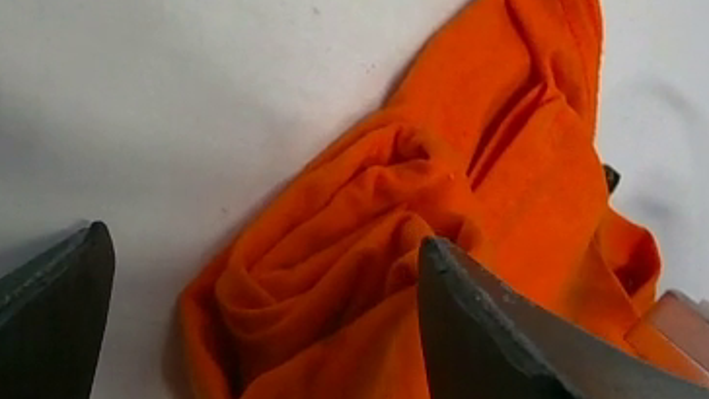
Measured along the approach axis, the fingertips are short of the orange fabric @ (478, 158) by 6.2 centimeters.
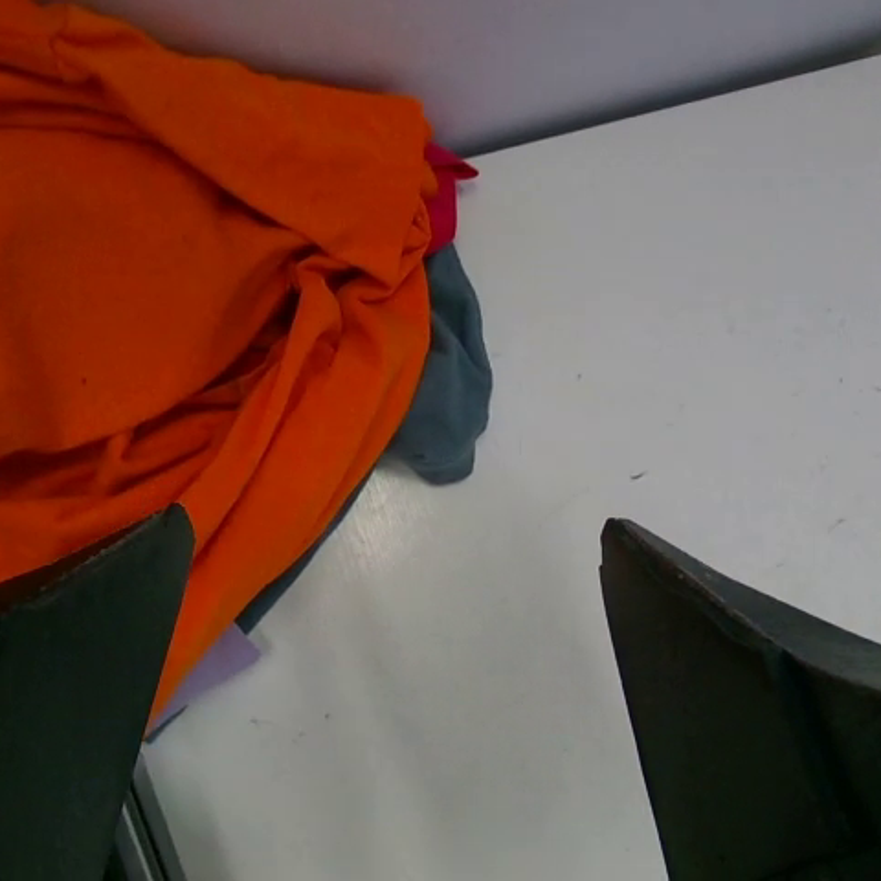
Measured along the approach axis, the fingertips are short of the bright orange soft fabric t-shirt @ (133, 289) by 11.7 centimeters.
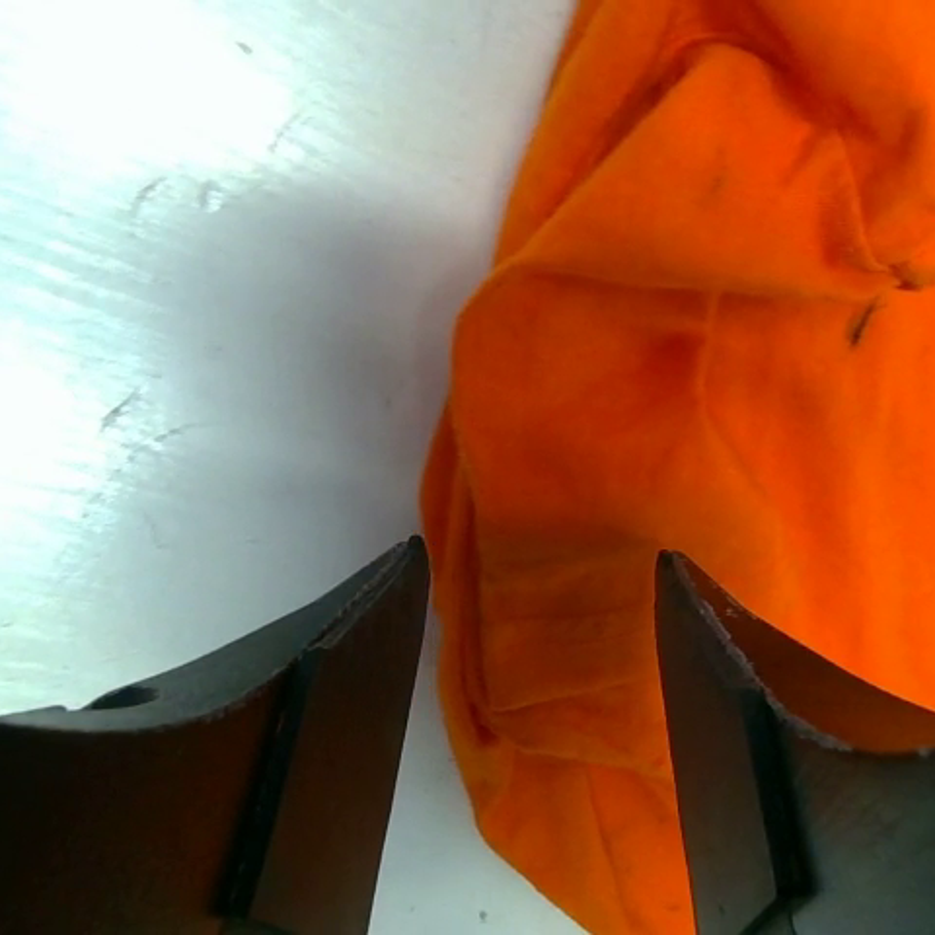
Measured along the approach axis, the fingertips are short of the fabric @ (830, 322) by 7.1 centimeters.
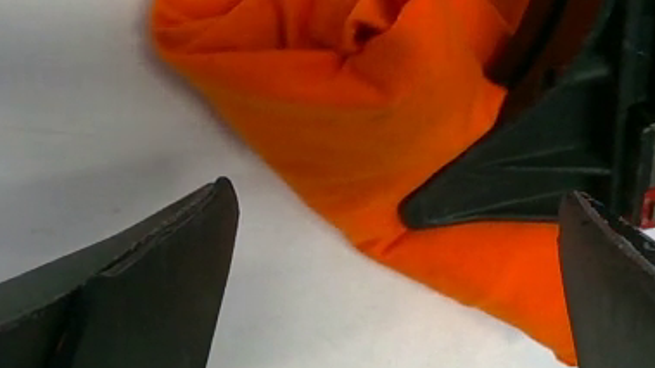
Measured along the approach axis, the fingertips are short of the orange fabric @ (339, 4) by 7.1 centimeters.
